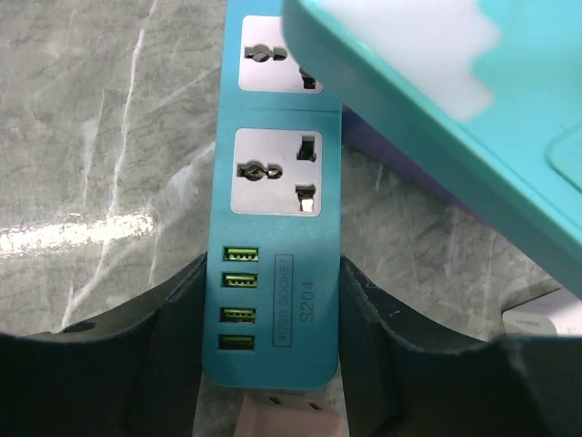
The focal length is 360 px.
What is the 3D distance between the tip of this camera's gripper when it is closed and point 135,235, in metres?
0.06

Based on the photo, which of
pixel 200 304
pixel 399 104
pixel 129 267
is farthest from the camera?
pixel 129 267

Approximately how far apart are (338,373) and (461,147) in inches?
5.26

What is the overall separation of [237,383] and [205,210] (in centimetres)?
7.5

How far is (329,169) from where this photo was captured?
135mm

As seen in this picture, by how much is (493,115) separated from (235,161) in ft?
0.29

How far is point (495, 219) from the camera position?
84 mm

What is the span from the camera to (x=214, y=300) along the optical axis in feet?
0.41

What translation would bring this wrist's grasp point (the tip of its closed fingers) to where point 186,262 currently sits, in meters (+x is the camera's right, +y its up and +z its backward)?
(-0.039, -0.001, -0.006)

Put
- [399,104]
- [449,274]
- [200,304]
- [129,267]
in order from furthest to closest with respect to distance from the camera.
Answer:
[449,274] > [129,267] > [200,304] > [399,104]

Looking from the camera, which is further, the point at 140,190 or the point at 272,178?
the point at 140,190

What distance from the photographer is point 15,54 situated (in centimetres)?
14.6

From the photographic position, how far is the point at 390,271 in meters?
0.19

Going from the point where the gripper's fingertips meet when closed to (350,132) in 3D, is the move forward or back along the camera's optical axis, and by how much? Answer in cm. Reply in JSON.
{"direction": "forward", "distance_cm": 2.1}

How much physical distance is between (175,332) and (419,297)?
0.14 metres

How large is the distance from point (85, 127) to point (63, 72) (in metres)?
0.03

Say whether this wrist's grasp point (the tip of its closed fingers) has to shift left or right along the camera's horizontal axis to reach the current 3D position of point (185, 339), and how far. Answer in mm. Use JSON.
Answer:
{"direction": "left", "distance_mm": 25}

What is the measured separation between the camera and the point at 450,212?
0.20 meters

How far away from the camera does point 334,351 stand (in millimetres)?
124

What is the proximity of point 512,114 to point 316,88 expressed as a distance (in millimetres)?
86

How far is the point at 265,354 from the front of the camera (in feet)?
0.40

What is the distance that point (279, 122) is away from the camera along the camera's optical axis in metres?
0.14

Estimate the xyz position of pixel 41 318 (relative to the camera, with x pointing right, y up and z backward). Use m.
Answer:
(-0.096, -0.038, -0.136)

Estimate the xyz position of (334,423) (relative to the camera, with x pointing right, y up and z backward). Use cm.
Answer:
(1.8, -8.1, -14.0)

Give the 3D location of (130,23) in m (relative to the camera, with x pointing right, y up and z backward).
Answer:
(-0.073, 0.091, -0.162)

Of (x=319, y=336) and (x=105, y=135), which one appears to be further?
(x=105, y=135)

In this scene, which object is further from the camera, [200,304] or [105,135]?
[105,135]
